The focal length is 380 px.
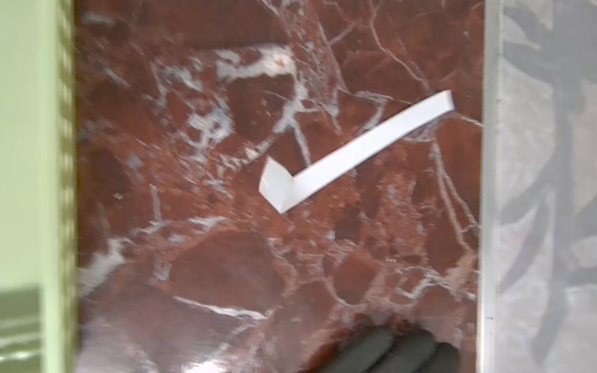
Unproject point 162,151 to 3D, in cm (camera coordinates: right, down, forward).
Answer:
(-7.9, -1.9, 22.0)

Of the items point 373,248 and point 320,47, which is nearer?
point 320,47

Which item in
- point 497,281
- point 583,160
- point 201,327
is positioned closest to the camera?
point 201,327

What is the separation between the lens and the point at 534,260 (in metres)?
0.348

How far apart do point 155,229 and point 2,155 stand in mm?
82

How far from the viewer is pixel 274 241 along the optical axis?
250 millimetres

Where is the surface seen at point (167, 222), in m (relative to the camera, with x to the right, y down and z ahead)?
(-0.077, 0.019, 0.224)

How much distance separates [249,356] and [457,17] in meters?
0.277

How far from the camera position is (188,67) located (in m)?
0.222

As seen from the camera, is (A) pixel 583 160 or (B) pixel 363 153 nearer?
(B) pixel 363 153

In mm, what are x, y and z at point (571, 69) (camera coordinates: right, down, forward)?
(225, -90, 312)

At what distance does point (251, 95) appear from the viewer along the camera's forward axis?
23.8cm

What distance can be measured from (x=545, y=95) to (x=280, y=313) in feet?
0.939

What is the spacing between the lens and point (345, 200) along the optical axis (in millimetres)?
267

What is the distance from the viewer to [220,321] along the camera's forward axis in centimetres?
24.0

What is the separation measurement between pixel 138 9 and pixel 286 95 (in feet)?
0.318

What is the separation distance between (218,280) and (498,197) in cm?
28.7

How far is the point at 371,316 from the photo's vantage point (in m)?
0.282

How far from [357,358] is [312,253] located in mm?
73

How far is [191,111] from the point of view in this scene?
224 mm

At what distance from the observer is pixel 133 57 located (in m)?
0.211

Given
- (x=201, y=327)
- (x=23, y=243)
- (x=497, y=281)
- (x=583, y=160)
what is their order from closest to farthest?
(x=23, y=243) → (x=201, y=327) → (x=583, y=160) → (x=497, y=281)
